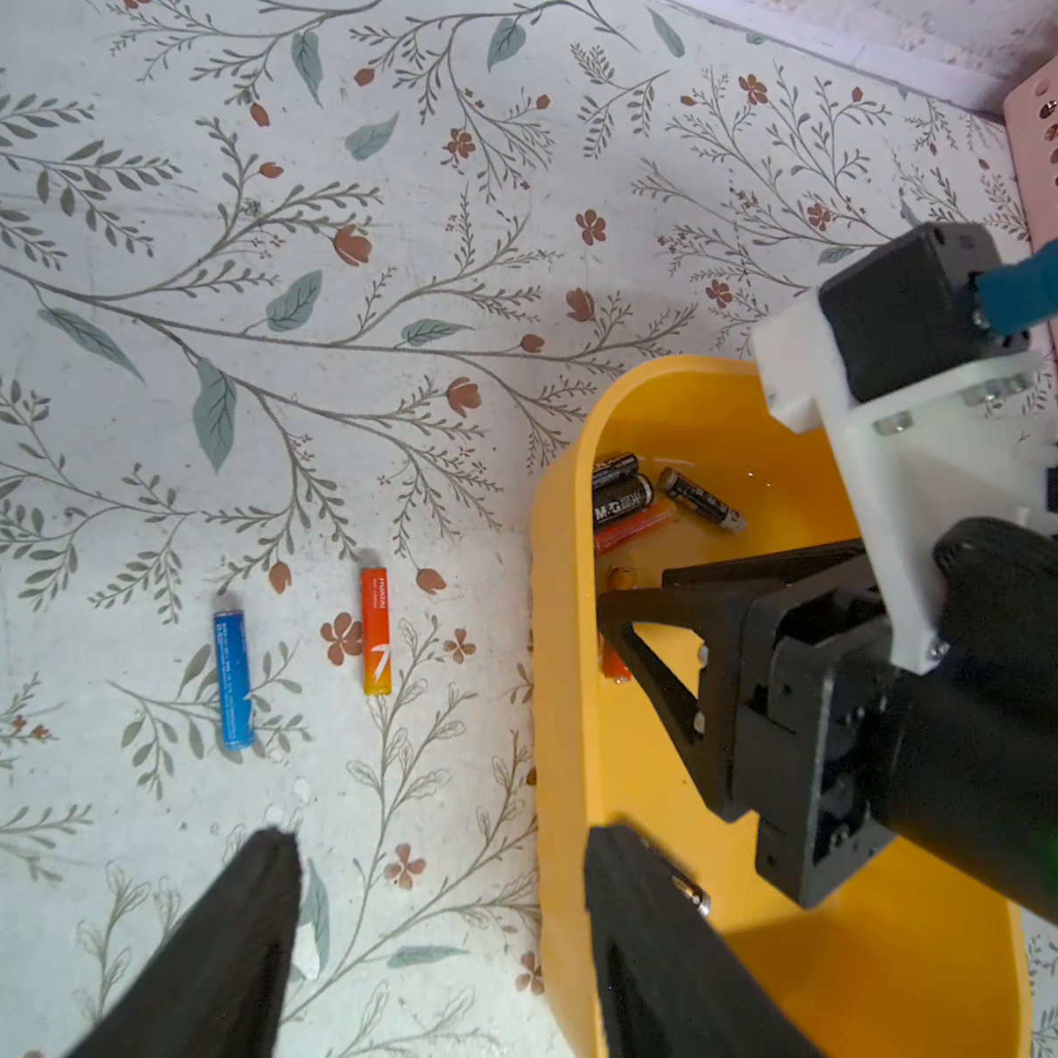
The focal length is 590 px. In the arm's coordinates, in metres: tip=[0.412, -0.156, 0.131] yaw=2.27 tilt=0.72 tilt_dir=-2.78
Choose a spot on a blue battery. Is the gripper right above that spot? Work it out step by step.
Blue battery: at (234, 683)
Spot straight below the gripper: (365, 743)
Offset right in the image ~ -0.044 m
Offset up in the image ~ 0.022 m
Image right, in the arm's axes = (cos(yaw), sin(yaw)) = (cos(2.27), sin(2.27)) = (-0.644, 0.765)
Image up, in the arm's axes = (-sin(yaw), cos(yaw)) = (-0.765, -0.644)
Move = offset right * image right + offset up * image up = -0.044 * (-0.644, 0.765) + 0.022 * (-0.765, -0.644) = (0.012, -0.048) m
Target = tip + move = (0.412, -0.156) + (0.012, -0.048) = (0.424, -0.204) m
Distance to move = sqrt(0.012**2 + (-0.048)**2) = 0.049 m
Lined up (within 0.02 m)? 0.049 >= 0.02, so no
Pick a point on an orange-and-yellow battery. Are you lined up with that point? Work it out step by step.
Orange-and-yellow battery: at (376, 633)
Spot straight below the gripper: (365, 743)
Offset right in the image ~ 0.002 m
Offset up in the image ~ 0.037 m
Image right, in the arm's axes = (cos(yaw), sin(yaw)) = (cos(2.27), sin(2.27)) = (-0.644, 0.765)
Image up, in the arm's axes = (-sin(yaw), cos(yaw)) = (-0.765, -0.644)
Move = offset right * image right + offset up * image up = 0.002 * (-0.644, 0.765) + 0.037 * (-0.765, -0.644) = (-0.030, -0.022) m
Target = tip + move = (0.412, -0.156) + (-0.030, -0.022) = (0.382, -0.178) m
Distance to move = sqrt((-0.030)**2 + (-0.022)**2) = 0.037 m
Lined up (within 0.02 m)? 0.037 >= 0.02, so no
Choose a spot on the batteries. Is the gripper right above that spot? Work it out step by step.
Batteries: at (622, 499)
Spot straight below the gripper: (365, 743)
Offset right in the image ~ 0.104 m
Offset up in the image ~ 0.089 m
Image right, in the arm's axes = (cos(yaw), sin(yaw)) = (cos(2.27), sin(2.27)) = (-0.644, 0.765)
Image up, in the arm's axes = (-sin(yaw), cos(yaw)) = (-0.765, -0.644)
Move = offset right * image right + offset up * image up = 0.104 * (-0.644, 0.765) + 0.089 * (-0.765, -0.644) = (-0.135, 0.022) m
Target = tip + move = (0.412, -0.156) + (-0.135, 0.022) = (0.277, -0.134) m
Distance to move = sqrt((-0.135)**2 + 0.022**2) = 0.137 m
Lined up (within 0.02 m)? 0.137 >= 0.02, so no
